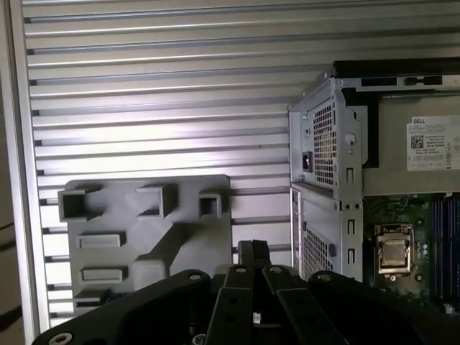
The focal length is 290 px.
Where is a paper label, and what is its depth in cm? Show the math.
Position in the image: (433, 136)
Edges: (433, 116), (433, 169)
Size in pixels = 169 − 116 = 53 px
Real size ≈ 4.2 cm
Depth = focal length × real size / size in pixels = 290 × 4.2 / 53 = 23.0 cm
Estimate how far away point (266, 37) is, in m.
0.363
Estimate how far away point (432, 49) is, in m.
0.362
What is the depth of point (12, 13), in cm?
36.6
